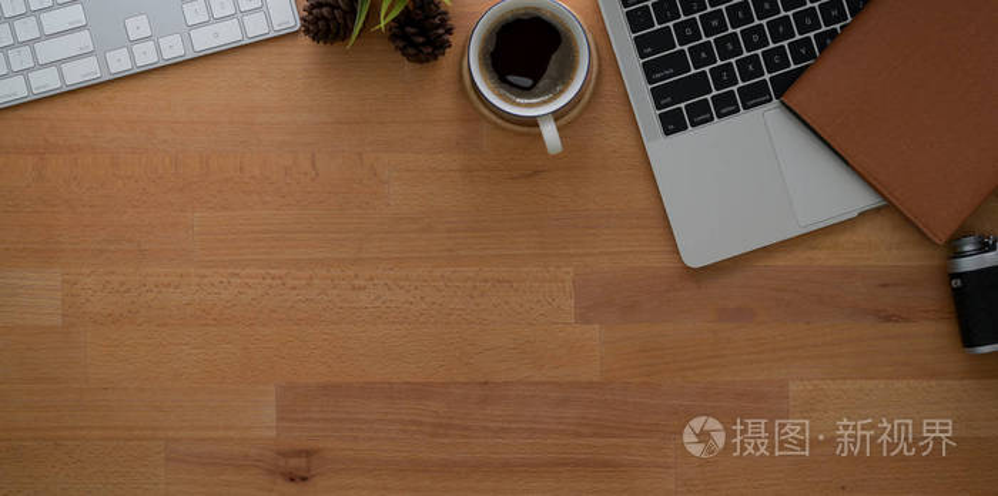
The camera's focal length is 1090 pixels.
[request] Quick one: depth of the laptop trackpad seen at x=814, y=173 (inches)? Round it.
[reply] 31
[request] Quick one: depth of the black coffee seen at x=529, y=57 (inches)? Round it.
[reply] 30
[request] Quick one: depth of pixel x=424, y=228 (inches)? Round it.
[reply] 31
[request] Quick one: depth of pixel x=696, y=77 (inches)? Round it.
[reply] 30
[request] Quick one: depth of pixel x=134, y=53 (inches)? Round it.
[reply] 31
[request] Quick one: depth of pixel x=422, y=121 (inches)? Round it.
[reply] 31
